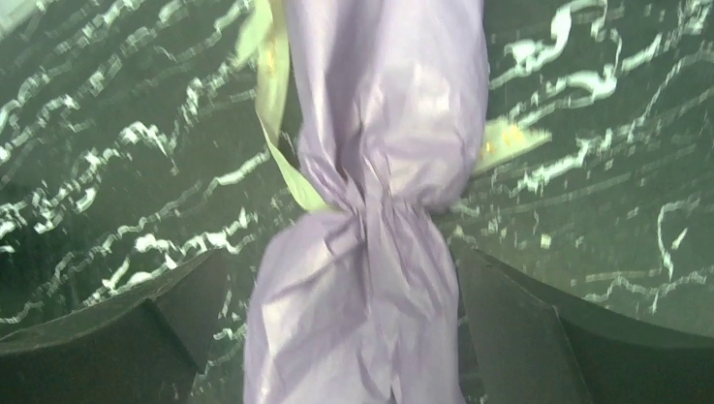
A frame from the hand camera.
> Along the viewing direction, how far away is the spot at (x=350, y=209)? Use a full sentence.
The estimated depth of the spot at (x=350, y=209) from the camera is 238 millimeters.
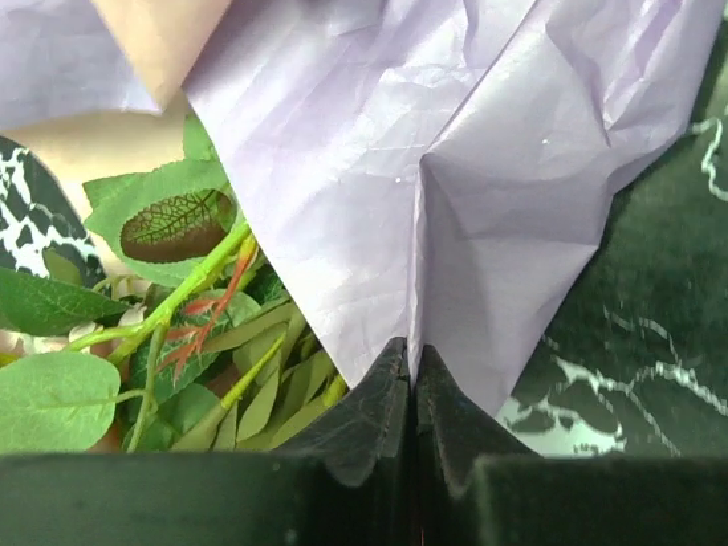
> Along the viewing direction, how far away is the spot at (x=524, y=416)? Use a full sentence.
The estimated depth of the spot at (x=524, y=416) from the camera is 168 millimeters.
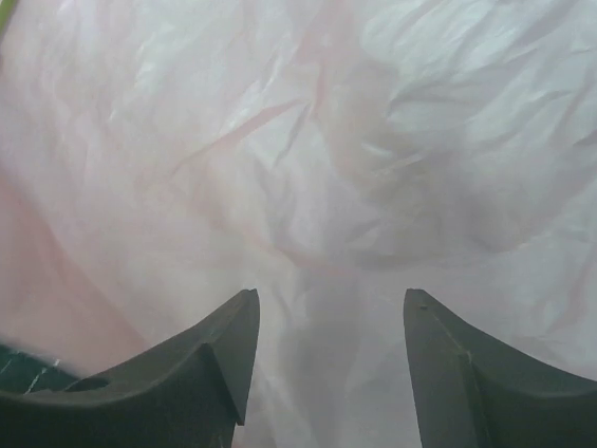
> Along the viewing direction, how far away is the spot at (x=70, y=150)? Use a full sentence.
The estimated depth of the spot at (x=70, y=150) from the camera is 243 millimeters.
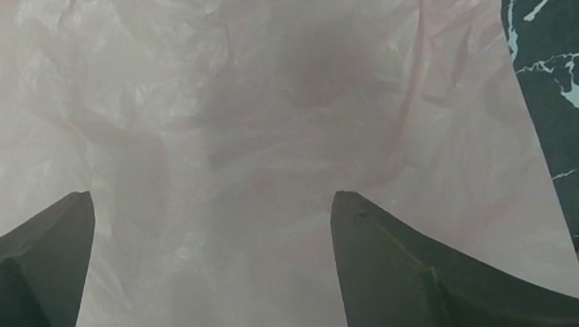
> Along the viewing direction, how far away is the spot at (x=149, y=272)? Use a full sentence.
The estimated depth of the spot at (x=149, y=272) from the camera is 216 millimeters.
